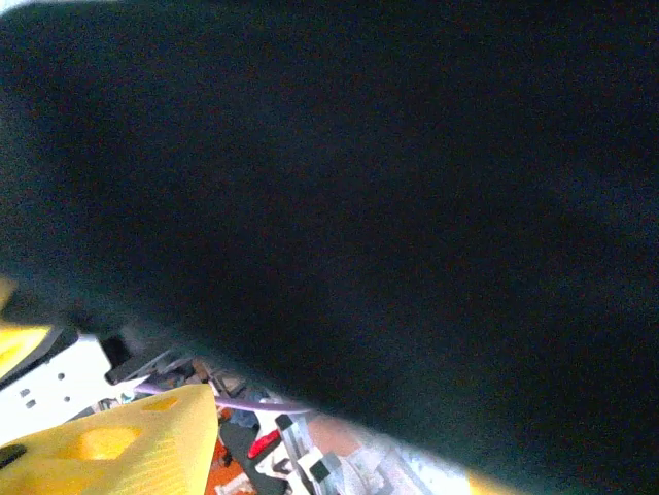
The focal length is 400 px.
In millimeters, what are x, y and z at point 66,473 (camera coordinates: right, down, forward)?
(-39, 33, 58)

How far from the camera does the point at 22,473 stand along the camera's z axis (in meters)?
0.06

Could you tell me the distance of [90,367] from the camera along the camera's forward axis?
0.998 feet

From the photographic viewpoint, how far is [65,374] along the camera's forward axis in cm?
30.2

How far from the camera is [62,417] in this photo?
30.7 cm

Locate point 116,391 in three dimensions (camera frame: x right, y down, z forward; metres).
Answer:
(-0.168, 0.112, 0.312)

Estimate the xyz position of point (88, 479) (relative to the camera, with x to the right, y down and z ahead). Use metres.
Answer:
(-0.035, 0.033, 0.058)

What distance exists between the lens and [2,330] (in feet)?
0.21

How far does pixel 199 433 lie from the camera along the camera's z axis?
0.271 ft

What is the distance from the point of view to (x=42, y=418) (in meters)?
0.30

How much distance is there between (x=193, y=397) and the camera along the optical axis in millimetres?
82

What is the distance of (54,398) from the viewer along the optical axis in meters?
0.30
